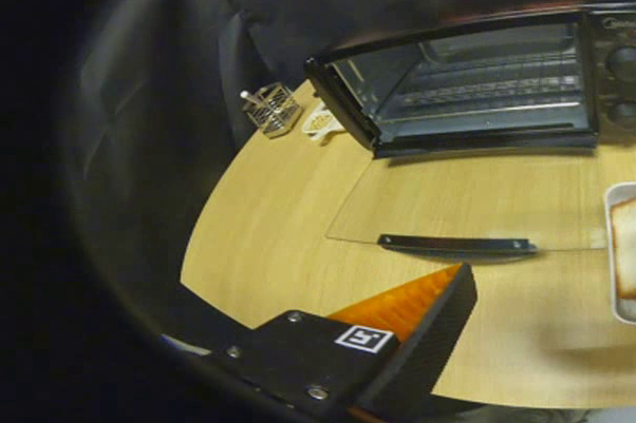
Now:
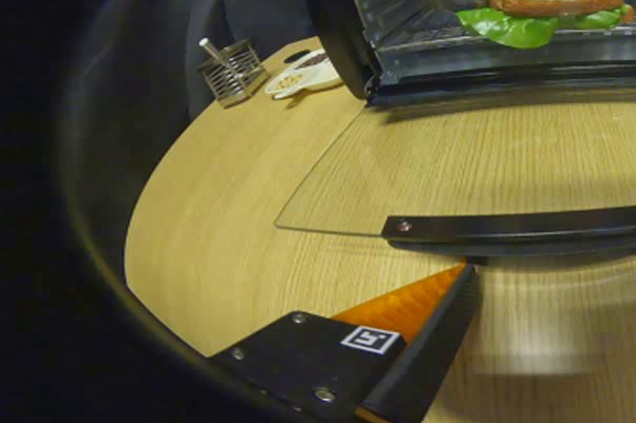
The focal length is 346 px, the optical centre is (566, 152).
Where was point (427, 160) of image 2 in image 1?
[409, 196]
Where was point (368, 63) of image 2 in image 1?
[369, 129]
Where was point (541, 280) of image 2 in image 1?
hidden
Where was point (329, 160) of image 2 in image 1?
[352, 192]
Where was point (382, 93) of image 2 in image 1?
[383, 147]
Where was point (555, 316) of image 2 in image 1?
hidden
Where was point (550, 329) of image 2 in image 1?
hidden
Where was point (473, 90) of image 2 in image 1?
[439, 147]
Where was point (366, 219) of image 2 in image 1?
[372, 233]
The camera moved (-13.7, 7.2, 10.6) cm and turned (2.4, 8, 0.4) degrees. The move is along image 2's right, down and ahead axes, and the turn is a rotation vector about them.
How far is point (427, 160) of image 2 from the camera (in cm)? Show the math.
Same point in image 1: (409, 196)
Lens distortion: too large to triangulate
Depth by eye ~ 24.8 cm
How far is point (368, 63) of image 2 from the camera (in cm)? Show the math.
Same point in image 1: (369, 129)
Lens distortion: too large to triangulate
Depth by eye ~ 25.8 cm
